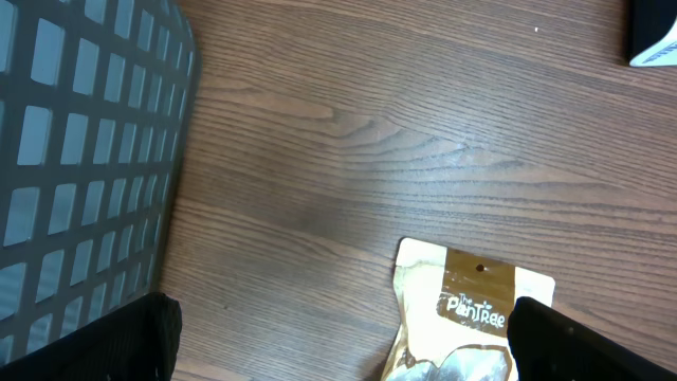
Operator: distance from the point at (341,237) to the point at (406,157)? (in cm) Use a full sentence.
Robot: The point at (341,237) and the point at (406,157) sit about 9.9 cm from each other.
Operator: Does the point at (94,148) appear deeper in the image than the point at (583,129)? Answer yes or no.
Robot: No
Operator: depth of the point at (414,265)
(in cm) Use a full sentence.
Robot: The point at (414,265) has a depth from the camera of 32.7 cm.
